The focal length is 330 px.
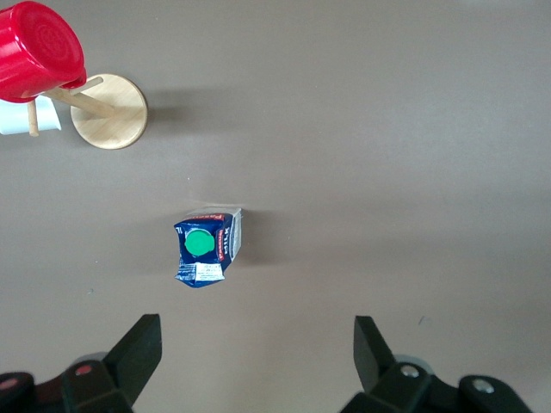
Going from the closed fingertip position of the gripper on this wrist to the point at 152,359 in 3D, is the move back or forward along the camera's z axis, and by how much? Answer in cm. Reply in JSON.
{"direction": "back", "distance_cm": 2.1}

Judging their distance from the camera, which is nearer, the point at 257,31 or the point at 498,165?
the point at 257,31

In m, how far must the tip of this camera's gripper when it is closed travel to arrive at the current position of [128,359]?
0.063

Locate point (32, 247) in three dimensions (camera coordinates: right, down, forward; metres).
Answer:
(-0.443, 0.067, 0.595)

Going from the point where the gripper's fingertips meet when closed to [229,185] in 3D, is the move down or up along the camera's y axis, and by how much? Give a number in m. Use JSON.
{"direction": "up", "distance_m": 0.107}

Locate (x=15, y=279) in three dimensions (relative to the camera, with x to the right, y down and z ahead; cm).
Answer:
(-47.7, 12.6, 60.1)

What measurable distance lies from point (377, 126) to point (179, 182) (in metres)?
0.368

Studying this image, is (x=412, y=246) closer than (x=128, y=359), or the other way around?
(x=128, y=359)

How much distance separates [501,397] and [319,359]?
1.988 ft

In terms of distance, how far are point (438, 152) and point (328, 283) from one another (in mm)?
315

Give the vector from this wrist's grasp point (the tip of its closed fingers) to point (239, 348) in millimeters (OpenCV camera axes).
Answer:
(-63, 204, 474)

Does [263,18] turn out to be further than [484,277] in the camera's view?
No

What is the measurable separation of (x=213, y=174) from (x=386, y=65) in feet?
1.178

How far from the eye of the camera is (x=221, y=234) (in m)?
0.429

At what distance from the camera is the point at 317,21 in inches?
22.44

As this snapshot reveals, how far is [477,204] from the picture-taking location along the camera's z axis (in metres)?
0.623

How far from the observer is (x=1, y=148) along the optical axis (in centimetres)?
57.1

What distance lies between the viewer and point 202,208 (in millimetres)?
600

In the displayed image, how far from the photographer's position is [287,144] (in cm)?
59.3

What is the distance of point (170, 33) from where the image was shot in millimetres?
561

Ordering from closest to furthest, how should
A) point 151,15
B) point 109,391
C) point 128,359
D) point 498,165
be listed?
1. point 109,391
2. point 128,359
3. point 151,15
4. point 498,165

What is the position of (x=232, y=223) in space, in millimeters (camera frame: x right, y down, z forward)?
(-67, 19, 493)

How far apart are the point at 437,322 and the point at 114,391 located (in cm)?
68.6

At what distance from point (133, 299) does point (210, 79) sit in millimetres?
423

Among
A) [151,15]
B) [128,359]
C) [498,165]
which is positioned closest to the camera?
[128,359]

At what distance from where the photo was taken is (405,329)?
0.648 m

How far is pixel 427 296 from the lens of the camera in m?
0.641
